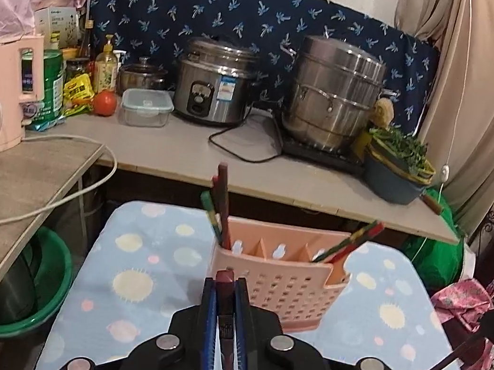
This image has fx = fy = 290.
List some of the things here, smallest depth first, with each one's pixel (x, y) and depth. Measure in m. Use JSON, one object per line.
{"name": "pink plastic basket", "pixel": [274, 259], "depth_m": 0.308}
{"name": "green can", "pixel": [53, 81], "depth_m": 0.598}
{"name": "stainless steel steamer pot", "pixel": [337, 84], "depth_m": 0.689}
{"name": "clear plastic food container", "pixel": [138, 107], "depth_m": 0.732}
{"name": "red tomato", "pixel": [104, 103], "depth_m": 0.770}
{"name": "silver rice cooker", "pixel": [215, 77], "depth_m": 0.776}
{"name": "yellow soap bottle", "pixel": [106, 68], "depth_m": 0.847}

